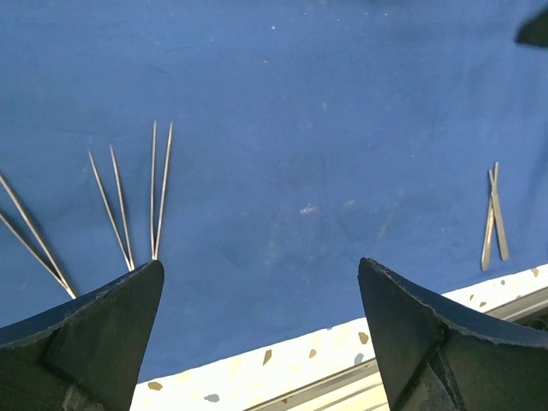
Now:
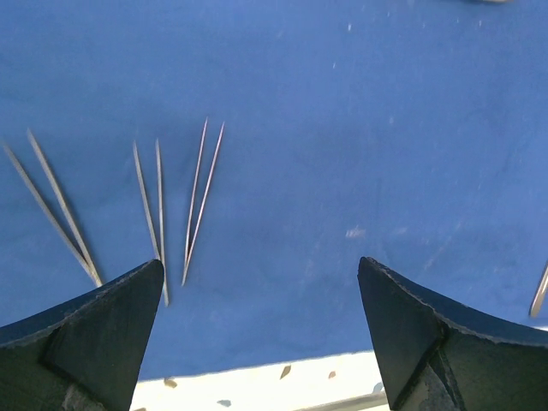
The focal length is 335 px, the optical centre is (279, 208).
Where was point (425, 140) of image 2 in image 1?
[357, 120]
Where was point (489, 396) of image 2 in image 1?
on the gripper
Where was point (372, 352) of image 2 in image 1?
[346, 325]
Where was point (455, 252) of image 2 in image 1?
[404, 217]
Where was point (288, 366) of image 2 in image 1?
[269, 350]
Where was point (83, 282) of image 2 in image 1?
[54, 293]
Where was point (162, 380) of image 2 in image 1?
[146, 383]
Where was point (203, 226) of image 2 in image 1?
[165, 222]
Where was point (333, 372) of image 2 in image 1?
[313, 351]
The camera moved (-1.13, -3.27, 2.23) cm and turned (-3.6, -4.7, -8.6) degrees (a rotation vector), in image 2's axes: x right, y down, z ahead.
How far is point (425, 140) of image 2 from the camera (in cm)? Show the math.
In image 1: (357, 120)
Lens distortion: small
Without the rotation = (357, 120) rotated by (3.6, 4.7, 8.6) degrees = (403, 110)
Parallax in y = 110 - 140 = -30 px
Pixels from centre = 110 - 208 = -98 px
Depth = (focal length · move down - pixels from centre · move ahead) / parallax = (335 · (-3.27) - (-98) · 2.23) / (-30) = (-1095.45 - (-218.54)) / (-30) = -876.91 / (-30) = 29.2 cm
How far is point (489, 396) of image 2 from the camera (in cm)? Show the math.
In image 1: it moves with the camera, so can't triangulate
Depth ≈ 6.2 cm
